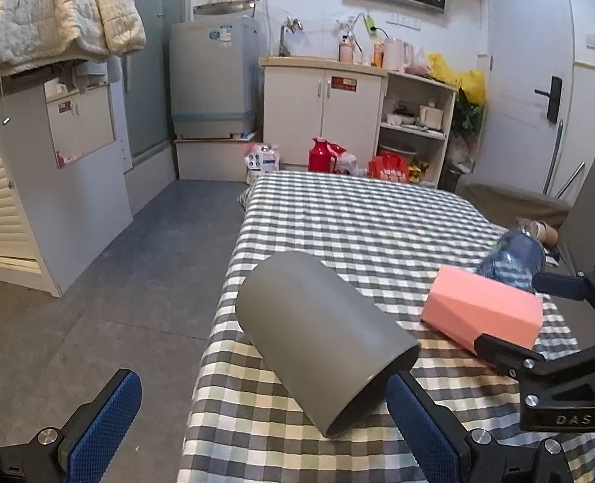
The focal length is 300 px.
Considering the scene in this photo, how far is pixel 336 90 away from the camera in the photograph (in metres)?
1.645

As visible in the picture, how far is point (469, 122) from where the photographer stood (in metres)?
1.689

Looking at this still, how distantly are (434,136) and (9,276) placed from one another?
2.492 m

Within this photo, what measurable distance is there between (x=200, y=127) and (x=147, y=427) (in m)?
1.686

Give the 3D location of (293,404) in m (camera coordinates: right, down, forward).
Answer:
(-0.001, 0.100, 0.166)

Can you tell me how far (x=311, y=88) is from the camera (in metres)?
1.649

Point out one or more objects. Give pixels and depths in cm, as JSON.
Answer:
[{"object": "floor", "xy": [79, 320], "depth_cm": 79.8}, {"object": "checked table", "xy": [352, 217], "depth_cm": 38.8}, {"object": "washing machine", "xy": [211, 81], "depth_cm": 157.4}, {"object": "grey cup", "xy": [323, 339], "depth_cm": 13.6}]

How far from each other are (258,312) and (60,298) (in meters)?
1.130

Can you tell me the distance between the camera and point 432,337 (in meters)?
0.223

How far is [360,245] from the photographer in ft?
1.090

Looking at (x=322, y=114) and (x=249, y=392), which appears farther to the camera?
(x=322, y=114)

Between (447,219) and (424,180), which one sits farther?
(424,180)

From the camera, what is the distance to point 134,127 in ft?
4.510

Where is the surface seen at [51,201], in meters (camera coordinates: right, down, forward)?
(-0.864, -0.184, 0.803)

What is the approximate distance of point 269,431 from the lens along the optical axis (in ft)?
0.489

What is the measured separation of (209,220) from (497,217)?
1272 mm

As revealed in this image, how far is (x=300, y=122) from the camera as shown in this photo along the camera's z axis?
1763mm

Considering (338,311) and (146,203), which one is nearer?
(338,311)
